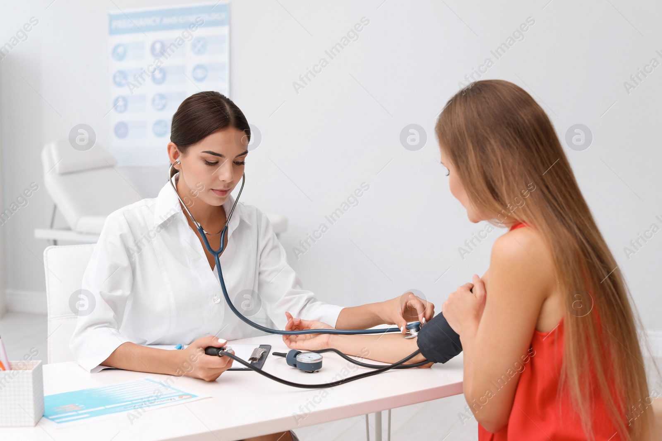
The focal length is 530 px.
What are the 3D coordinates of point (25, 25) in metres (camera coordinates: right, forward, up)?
(-2.12, 3.68, 1.36)

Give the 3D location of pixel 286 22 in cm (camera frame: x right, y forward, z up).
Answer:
(-26, 314, 118)

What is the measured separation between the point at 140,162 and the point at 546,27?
2539mm

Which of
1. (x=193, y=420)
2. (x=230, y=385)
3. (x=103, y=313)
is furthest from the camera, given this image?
(x=103, y=313)

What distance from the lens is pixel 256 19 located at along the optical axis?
3.18 metres

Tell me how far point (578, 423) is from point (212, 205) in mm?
978

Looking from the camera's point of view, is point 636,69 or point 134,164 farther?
point 134,164

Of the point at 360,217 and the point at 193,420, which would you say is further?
the point at 360,217

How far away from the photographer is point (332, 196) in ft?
10.3

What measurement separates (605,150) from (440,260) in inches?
40.2

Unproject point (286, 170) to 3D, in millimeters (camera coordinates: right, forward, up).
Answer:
(-270, 3217, 302)

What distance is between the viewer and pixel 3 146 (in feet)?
12.3

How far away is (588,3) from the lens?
105 inches

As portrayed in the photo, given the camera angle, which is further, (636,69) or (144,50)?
(144,50)

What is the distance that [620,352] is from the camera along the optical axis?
833 millimetres

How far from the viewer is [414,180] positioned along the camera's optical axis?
9.84ft

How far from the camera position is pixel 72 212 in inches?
116

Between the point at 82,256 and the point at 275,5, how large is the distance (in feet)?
7.44

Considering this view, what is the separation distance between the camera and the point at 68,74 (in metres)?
3.61

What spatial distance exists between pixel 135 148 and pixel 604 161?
279 centimetres

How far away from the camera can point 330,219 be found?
3.14 metres

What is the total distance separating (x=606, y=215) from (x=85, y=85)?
332 centimetres

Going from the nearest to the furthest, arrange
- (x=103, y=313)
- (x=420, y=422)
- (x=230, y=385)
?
1. (x=230, y=385)
2. (x=103, y=313)
3. (x=420, y=422)
